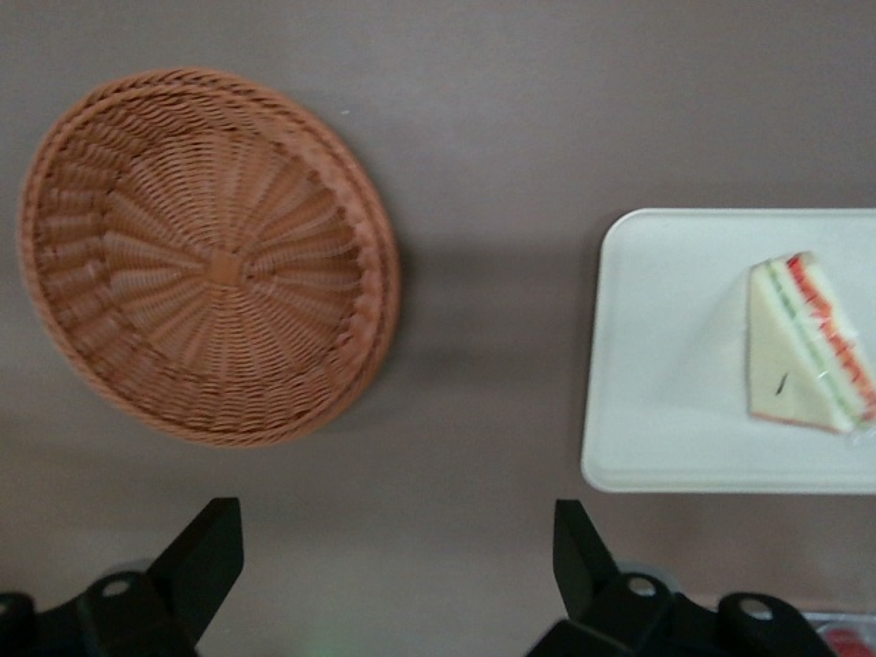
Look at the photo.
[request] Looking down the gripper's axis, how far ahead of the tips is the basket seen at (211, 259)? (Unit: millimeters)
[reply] Approximately 290 millimeters.
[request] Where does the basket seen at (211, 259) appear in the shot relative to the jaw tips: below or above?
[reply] Above.
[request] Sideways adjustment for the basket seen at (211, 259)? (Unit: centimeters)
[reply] 17.7 centimeters left.
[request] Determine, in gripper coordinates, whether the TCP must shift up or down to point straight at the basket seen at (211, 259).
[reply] Up.
